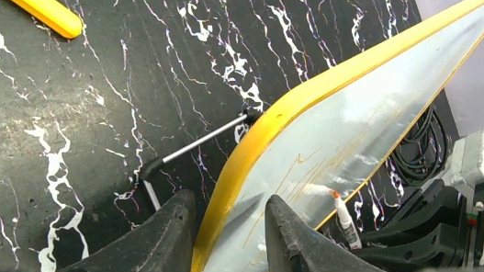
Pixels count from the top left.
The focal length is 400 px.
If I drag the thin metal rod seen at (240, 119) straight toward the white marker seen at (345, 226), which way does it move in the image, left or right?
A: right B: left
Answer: A
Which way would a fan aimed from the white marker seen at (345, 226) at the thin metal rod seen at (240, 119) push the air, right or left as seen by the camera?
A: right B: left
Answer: B
